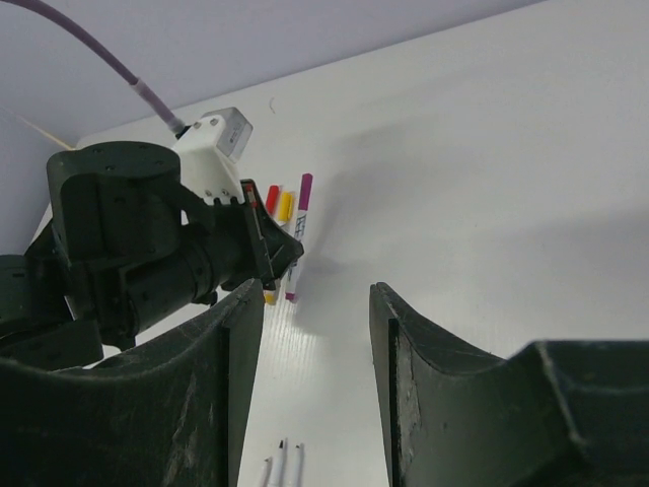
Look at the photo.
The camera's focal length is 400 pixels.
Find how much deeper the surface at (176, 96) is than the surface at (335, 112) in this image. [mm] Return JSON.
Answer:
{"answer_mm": 153}
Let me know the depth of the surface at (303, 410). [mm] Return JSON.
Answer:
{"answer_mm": 373}
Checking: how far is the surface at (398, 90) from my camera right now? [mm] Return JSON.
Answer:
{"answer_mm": 505}
